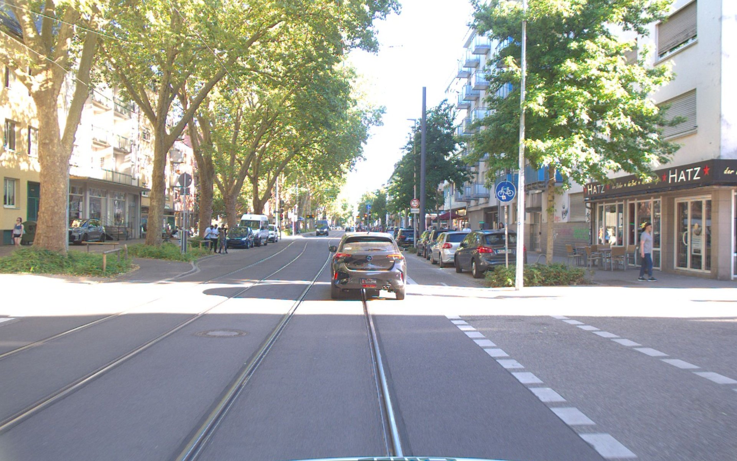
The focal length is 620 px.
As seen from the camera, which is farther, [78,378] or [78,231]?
[78,231]

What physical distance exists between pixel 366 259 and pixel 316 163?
209 ft

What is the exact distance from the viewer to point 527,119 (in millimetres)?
17371

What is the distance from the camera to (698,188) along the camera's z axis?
62.6 feet

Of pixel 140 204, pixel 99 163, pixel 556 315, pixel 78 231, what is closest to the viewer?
pixel 556 315

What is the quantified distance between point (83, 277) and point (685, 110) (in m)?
20.4

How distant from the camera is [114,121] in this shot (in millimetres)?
57219

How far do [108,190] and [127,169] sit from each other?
203 inches

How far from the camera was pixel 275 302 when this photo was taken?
1306cm

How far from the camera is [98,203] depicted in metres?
53.1

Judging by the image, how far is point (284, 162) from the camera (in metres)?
69.3

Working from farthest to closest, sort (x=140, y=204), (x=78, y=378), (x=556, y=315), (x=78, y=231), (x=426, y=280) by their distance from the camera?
(x=140, y=204)
(x=78, y=231)
(x=426, y=280)
(x=556, y=315)
(x=78, y=378)

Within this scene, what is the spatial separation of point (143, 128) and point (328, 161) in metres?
20.1

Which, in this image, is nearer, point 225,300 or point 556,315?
point 556,315

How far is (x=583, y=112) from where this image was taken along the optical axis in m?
16.4

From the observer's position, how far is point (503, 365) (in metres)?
7.07

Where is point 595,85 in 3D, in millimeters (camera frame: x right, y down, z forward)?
(6141, -3734, 17258)

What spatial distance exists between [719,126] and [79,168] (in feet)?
145

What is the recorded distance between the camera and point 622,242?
25.1 m

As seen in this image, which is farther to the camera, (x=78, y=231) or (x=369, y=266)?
(x=78, y=231)

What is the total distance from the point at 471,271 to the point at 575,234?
30.2ft

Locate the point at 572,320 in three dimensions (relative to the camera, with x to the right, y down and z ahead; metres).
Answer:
(3.39, 1.53, 10.60)

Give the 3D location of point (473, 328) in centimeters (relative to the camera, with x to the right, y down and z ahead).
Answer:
(157, 153, 982)
